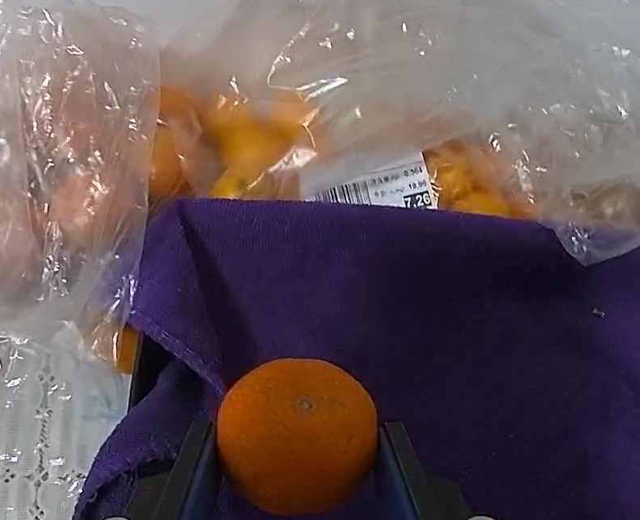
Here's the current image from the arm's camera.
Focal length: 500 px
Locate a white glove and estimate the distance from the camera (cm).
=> White glove not found.
How far away from the viewer does pixel (559, 410) sit (cm)? Round it. Number only.
=> 19
Point to a purple towel.
=> (507, 362)
